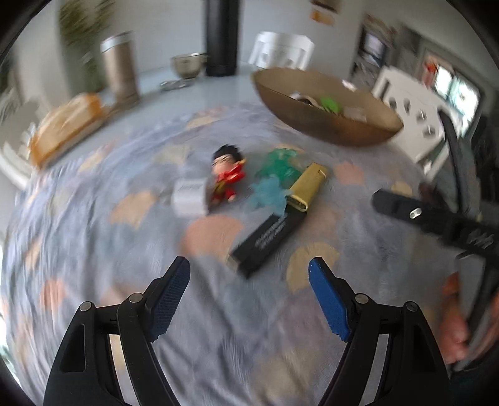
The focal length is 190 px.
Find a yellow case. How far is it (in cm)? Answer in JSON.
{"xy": [307, 186], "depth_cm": 17.3}
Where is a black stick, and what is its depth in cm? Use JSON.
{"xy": [267, 239], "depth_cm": 14.8}
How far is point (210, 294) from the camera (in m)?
0.13
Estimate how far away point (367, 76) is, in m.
2.67
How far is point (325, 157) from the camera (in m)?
0.24
